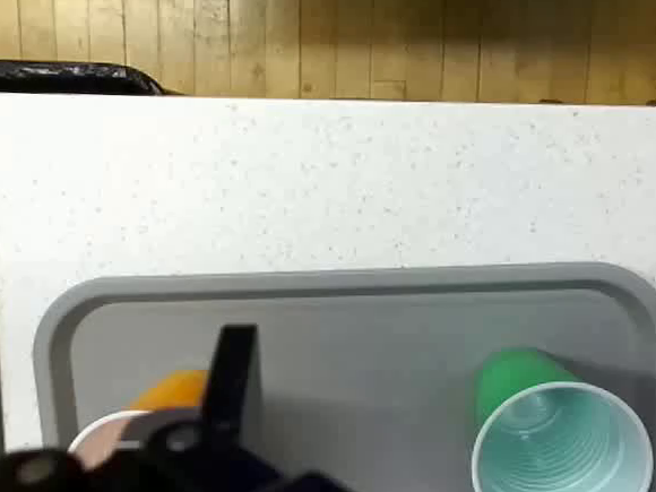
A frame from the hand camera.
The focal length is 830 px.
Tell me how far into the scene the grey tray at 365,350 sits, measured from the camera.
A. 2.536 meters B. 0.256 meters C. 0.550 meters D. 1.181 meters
C

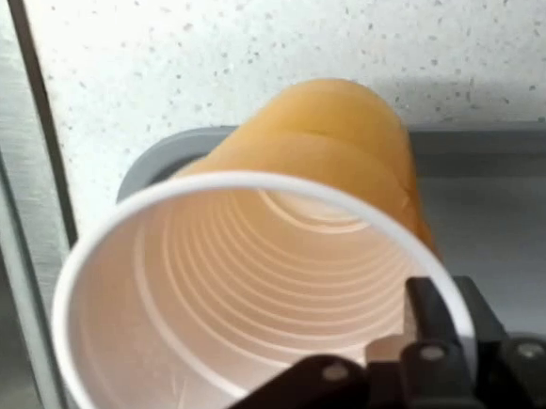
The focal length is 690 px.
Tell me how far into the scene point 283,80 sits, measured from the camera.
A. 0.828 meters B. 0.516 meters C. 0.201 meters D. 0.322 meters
D

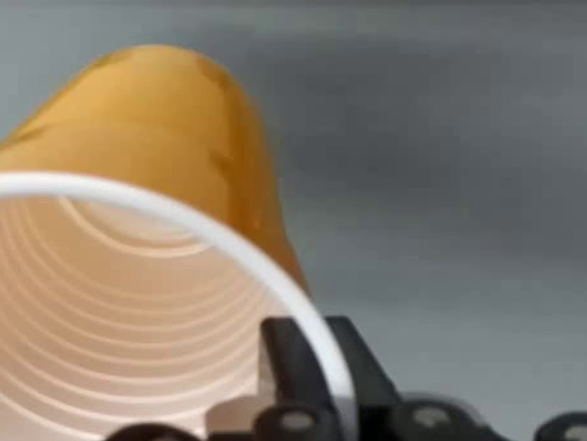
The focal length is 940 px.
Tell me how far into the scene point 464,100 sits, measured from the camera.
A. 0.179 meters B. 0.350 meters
B

